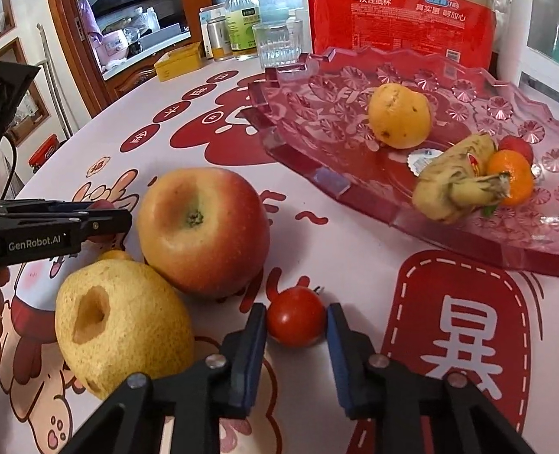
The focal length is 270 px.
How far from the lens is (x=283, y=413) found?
0.099m

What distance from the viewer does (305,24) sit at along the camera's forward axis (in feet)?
1.124

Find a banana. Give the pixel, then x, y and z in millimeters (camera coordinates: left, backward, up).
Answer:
(455, 186), at (-70, -89, 17)

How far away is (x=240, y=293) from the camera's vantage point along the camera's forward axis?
0.470ft

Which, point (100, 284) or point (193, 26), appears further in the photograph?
point (193, 26)

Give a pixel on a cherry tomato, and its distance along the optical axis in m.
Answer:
(296, 322), 0.107 m

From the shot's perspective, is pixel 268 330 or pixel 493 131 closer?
pixel 268 330

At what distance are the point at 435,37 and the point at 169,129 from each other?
385mm

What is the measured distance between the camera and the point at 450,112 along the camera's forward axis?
0.212 meters

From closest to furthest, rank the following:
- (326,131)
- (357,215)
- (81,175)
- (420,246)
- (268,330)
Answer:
(268,330), (420,246), (357,215), (326,131), (81,175)

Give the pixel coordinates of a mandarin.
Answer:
(511, 176)

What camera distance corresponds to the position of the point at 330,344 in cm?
10.0

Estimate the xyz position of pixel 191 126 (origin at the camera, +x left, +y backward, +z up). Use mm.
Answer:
(106, -290, 121)

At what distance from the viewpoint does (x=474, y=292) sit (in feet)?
0.389

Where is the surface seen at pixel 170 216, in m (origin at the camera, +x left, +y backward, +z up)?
(0.049, -0.112, 0.005)

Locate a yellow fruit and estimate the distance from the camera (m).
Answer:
[399,115], 0.167 m

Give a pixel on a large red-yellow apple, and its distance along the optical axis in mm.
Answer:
(204, 230), 111 mm

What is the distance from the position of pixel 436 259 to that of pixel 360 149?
0.114m

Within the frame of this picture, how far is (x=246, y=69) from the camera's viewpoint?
425 millimetres

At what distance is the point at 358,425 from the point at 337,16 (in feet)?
1.444

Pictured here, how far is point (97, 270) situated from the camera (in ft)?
0.306

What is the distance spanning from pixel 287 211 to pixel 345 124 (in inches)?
3.87

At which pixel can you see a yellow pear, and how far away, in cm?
(121, 325), 7.9 cm
